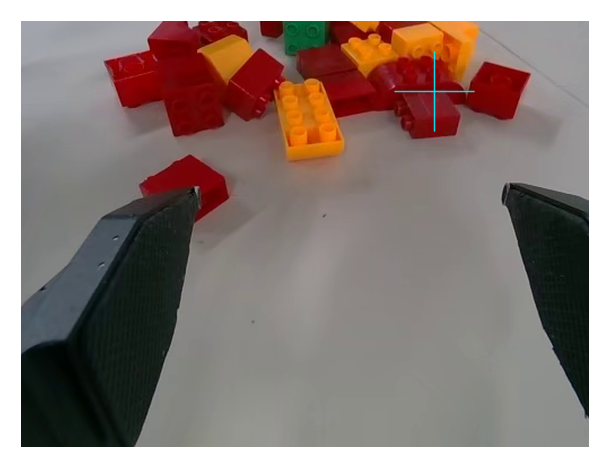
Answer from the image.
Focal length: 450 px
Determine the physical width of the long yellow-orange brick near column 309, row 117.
About 3.1cm.
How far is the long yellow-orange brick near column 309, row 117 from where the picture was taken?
That's 25.5cm.
